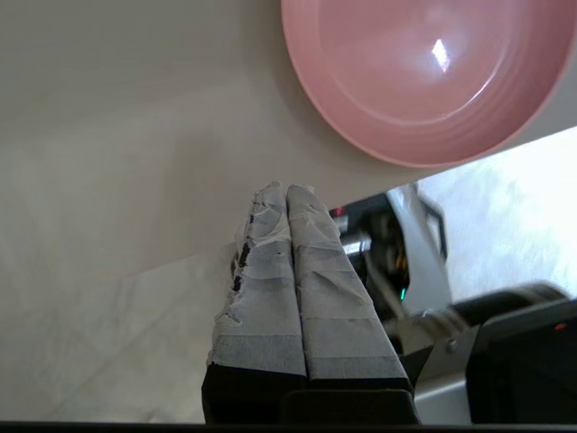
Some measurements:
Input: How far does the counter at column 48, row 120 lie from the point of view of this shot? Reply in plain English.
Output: From the viewpoint of this photo, the counter at column 48, row 120 is 225 millimetres away.
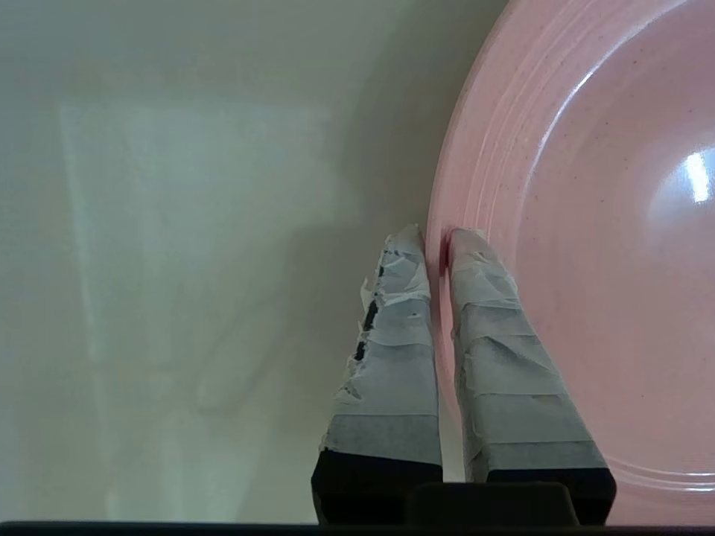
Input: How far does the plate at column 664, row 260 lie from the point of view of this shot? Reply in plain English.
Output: From the viewpoint of this photo, the plate at column 664, row 260 is 170 millimetres away.
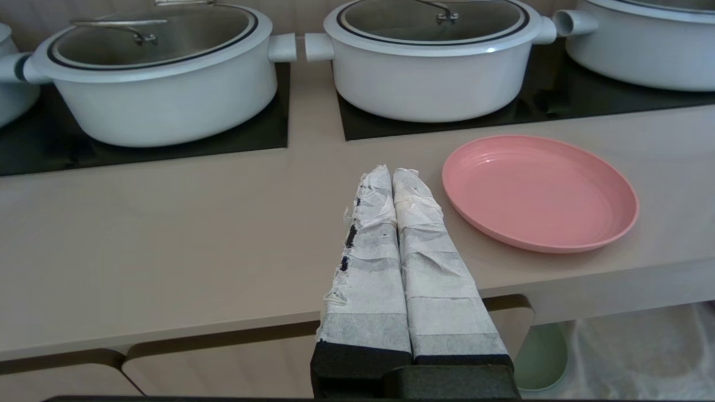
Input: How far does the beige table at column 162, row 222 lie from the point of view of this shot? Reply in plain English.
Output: From the viewpoint of this photo, the beige table at column 162, row 222 is 423 millimetres away.
